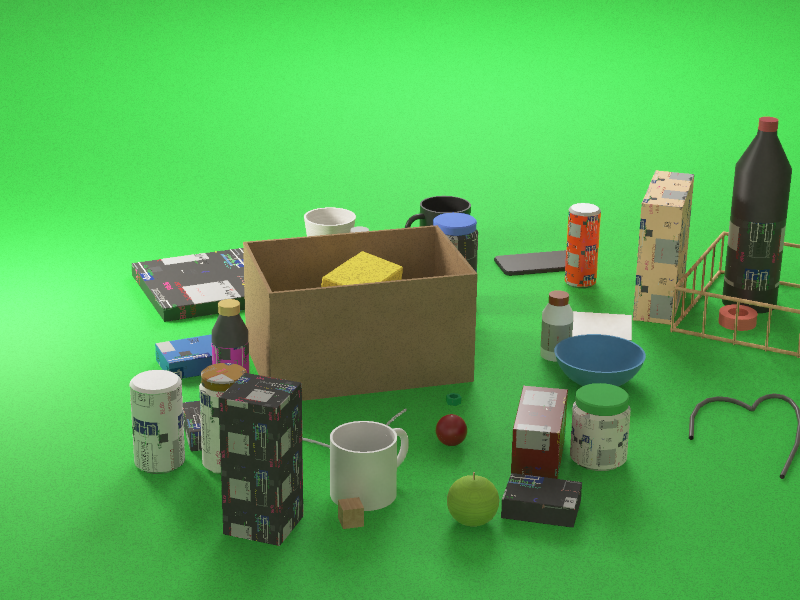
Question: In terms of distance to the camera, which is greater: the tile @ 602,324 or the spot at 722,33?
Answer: the spot at 722,33

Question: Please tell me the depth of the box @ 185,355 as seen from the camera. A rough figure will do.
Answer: 2.4 metres

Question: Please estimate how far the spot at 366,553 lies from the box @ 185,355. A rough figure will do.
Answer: 0.6 metres

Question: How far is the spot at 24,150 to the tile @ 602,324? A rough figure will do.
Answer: 1.4 metres

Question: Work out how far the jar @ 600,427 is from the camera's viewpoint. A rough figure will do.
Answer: 2.1 metres

